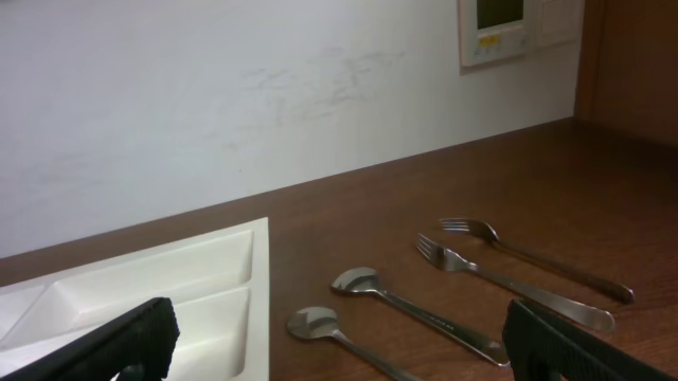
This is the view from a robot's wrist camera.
### Is the fork near column 594, row 318 rightward of where the gripper currently is?
A: Yes
B: No
A

### How far forward must the end effector still travel before its fingertips draw even with the fork near column 594, row 318?
A: 7 cm
B: 52 cm
C: 14 cm
D: 27 cm
C

### Looking through the wrist camera, do I go up or down to face the fork near column 594, row 318 head-on?
A: down
B: up
A

